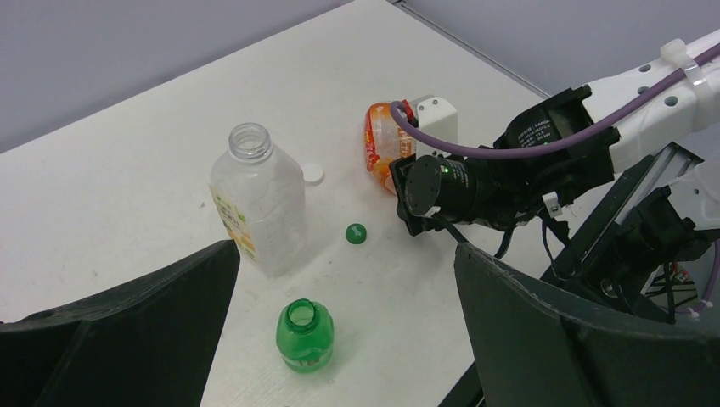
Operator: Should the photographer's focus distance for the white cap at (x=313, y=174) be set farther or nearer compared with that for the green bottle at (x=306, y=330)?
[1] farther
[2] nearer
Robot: 1
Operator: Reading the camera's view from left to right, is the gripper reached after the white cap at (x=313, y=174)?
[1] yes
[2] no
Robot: 1
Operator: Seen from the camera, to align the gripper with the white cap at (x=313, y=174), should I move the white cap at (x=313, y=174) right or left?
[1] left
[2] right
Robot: 2
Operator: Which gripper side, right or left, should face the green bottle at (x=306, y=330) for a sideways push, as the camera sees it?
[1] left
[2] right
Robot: 1
